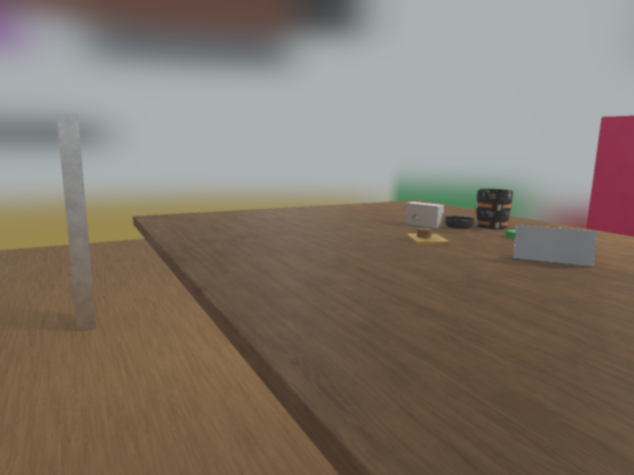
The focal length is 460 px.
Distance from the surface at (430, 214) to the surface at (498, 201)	0.192 meters
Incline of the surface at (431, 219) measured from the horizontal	90 degrees
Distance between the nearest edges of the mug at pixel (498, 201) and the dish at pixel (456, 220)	0.013 meters
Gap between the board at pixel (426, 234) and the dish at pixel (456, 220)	0.146 meters
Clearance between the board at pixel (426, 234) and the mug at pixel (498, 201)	0.219 meters
